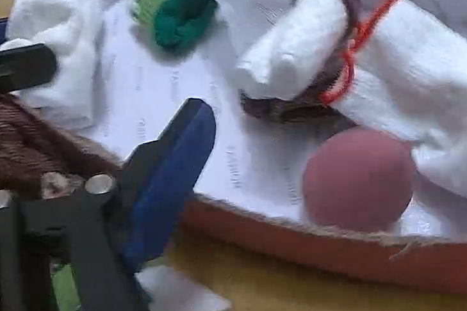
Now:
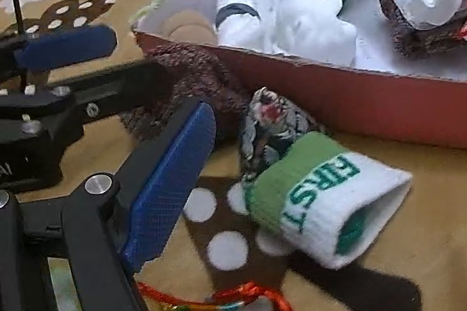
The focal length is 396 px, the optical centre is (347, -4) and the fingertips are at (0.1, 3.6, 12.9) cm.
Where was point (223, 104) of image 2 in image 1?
[30, 173]
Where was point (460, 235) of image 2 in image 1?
out of view
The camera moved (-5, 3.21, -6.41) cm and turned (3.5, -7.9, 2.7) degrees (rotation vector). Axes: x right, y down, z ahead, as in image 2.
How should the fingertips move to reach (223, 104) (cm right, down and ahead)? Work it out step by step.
Match in image 1: (30, 173)
Lens distortion: too large to triangulate
Depth ≈ 18.7 cm
Right of the camera ≈ -6.2 cm
Down from the camera ≈ 5.5 cm
From the fingertips = (right, down, depth) - fingertips = (-6.2, 5.5, 18.7) - (0.1, 3.6, 12.9) = (-6.3, 1.9, 5.8) cm
Between the fingers? no
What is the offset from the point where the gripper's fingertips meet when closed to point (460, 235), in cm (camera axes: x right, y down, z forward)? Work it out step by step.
Match in image 1: out of view, so can't triangulate
Depth ≈ 13.8 cm
Right of the camera ≈ 4.7 cm
Down from the camera ≈ 10.0 cm
From the fingertips = (right, down, depth) - fingertips = (4.7, 10.0, 13.8) - (0.1, 3.6, 12.9) = (4.6, 6.4, 0.9) cm
Between the fingers? no
